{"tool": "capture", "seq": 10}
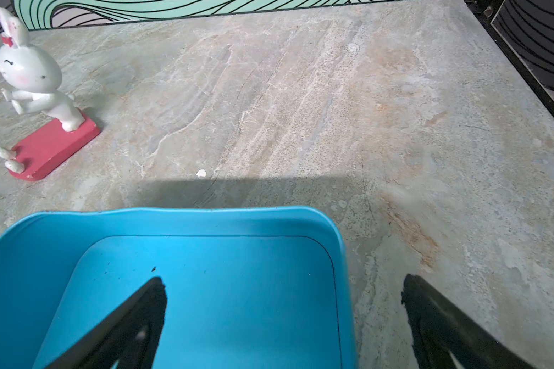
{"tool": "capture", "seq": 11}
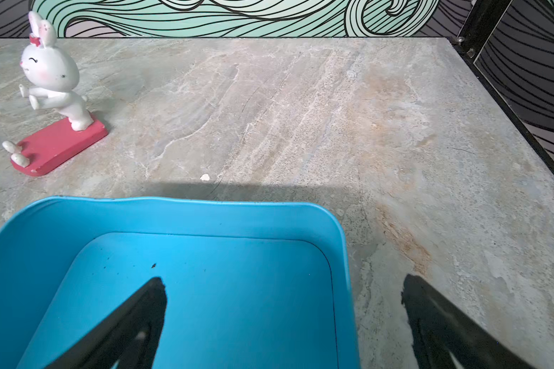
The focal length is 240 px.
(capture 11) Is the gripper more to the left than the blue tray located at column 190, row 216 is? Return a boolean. False
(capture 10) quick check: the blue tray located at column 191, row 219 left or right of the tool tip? left
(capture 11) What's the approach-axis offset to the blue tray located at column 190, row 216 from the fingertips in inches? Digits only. 2.4
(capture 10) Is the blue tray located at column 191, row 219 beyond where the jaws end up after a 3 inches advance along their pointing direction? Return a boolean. False
